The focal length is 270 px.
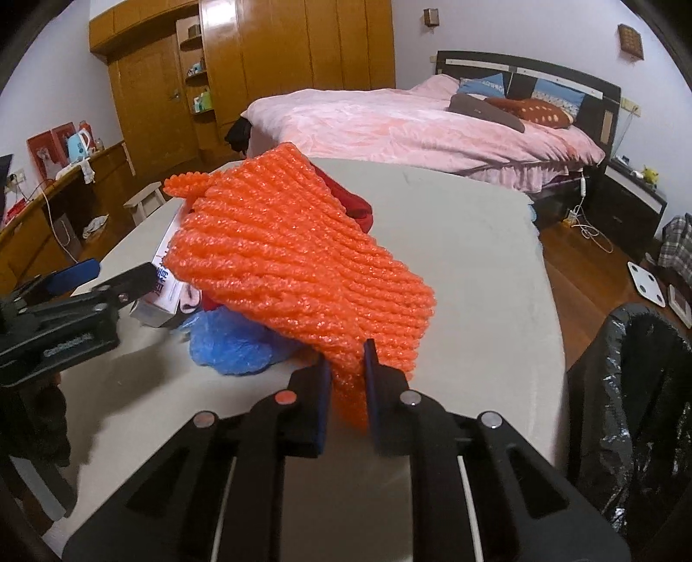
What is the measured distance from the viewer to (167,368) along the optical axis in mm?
157

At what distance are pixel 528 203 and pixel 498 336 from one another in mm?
269

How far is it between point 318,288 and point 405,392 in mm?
53

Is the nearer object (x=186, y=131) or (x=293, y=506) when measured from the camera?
(x=293, y=506)

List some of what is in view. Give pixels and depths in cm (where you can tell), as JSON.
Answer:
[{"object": "orange foam net sleeve", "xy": [299, 268]}, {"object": "black trash bag", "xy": [639, 389]}, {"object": "blue crumpled plastic bag", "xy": [233, 337], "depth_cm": 14.0}]

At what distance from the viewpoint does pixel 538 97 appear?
115.9 centimetres

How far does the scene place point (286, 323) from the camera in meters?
0.097

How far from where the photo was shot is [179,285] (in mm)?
167

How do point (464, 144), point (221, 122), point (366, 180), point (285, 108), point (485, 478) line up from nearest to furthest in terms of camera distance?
point (485, 478) → point (366, 180) → point (464, 144) → point (285, 108) → point (221, 122)

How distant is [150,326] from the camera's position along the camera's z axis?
0.186 meters

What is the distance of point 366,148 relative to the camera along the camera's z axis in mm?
566

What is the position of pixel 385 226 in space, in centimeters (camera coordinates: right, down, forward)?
(3.8, -5.8, 26.4)

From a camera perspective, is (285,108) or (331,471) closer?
(331,471)

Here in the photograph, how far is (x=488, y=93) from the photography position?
145.6 cm

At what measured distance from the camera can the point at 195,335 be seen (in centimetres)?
15.1

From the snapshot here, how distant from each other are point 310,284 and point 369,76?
3.618 meters

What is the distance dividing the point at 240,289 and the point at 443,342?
13.1cm

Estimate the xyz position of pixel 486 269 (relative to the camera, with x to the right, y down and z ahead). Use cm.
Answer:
(12.2, -1.3, 21.1)
